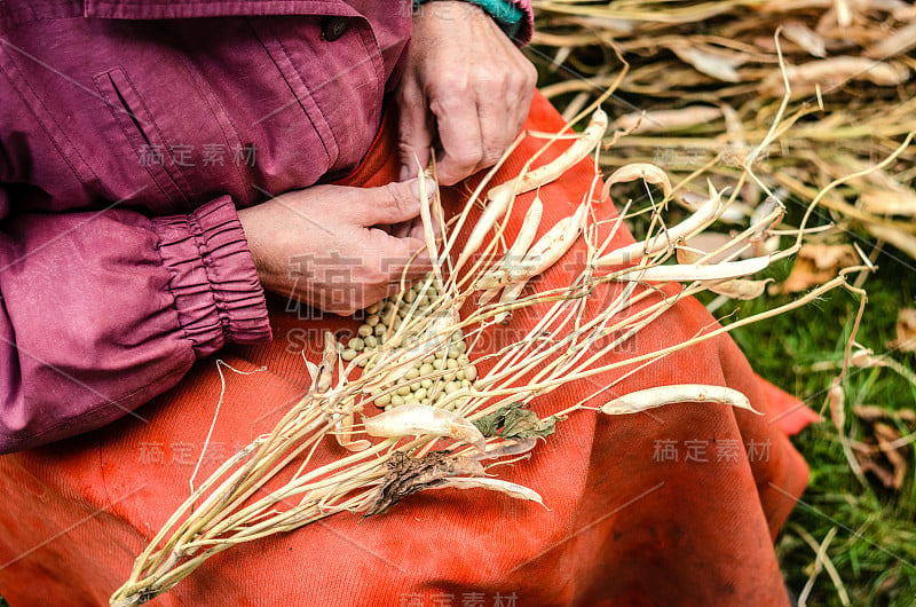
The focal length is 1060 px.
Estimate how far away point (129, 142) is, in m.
0.54
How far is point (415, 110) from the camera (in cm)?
66.3
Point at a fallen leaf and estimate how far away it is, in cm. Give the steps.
Pixel: (816, 266)
Edges: (770, 291), (852, 247)
Apparent span = √((852 - 770)² + (291 - 247)²) = 93 px
Real span ≈ 8.8 cm
Distance from the camera = focal length · real span / apparent span = 1060 · 8.8 / 93 = 100.3 cm
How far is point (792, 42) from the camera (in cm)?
104.8
